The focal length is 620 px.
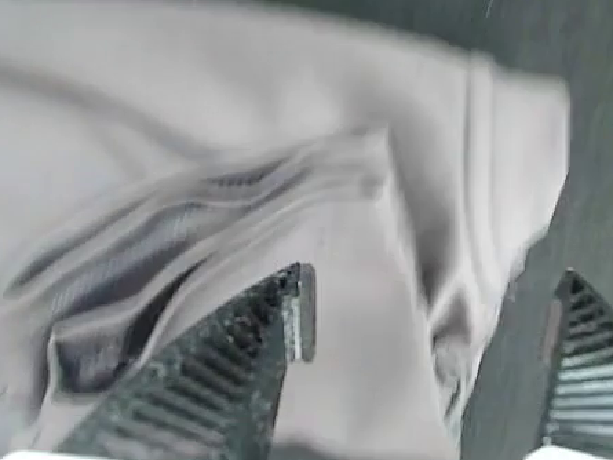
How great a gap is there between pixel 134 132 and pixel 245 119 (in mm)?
29

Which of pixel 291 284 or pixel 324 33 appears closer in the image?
pixel 291 284

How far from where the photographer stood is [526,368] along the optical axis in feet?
0.697

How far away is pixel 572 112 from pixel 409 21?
0.055 meters

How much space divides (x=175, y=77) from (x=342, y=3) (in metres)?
0.051

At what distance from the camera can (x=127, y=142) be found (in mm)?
161

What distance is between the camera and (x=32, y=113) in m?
0.159

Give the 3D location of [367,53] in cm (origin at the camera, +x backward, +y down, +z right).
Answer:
(-17.1, -4.9, 1.7)

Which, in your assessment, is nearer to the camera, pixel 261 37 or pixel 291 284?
pixel 291 284

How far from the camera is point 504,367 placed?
0.697 feet

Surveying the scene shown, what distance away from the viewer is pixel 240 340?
0.323 ft

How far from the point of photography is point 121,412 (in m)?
0.082

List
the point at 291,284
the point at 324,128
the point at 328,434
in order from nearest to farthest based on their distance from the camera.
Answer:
the point at 291,284
the point at 324,128
the point at 328,434

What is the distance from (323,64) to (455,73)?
0.038 meters

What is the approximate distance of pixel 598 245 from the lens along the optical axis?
19.5 centimetres

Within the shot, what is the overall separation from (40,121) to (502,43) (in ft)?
0.413

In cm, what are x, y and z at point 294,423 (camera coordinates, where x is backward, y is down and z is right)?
(-22.1, 6.6, -0.4)

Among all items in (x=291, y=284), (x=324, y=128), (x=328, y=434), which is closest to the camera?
(x=291, y=284)

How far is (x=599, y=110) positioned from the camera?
17.9cm

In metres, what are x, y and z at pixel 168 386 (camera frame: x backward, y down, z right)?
(-0.087, 0.021, -0.019)

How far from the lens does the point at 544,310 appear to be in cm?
20.4

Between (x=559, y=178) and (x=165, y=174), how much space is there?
11.6cm
